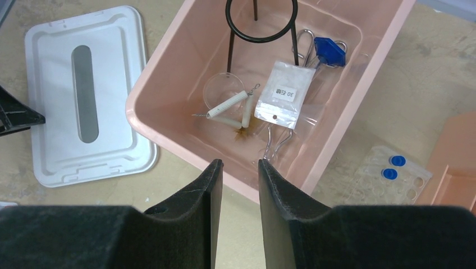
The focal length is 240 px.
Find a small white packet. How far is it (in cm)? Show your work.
Position in the image: (284, 91)
Edges: (273, 123), (294, 65)
Apparent size = √((294 − 273)² + (123 − 65)²) = 62 px
Real size ≈ 9.0 cm
Distance = focal length × real size ÷ apparent size = 240 × 9.0 ÷ 62 = 34.8 cm
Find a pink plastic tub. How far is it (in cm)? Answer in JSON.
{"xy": [362, 22], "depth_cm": 33.3}
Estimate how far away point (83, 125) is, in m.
0.416
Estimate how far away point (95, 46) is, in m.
0.429
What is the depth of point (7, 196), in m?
0.416
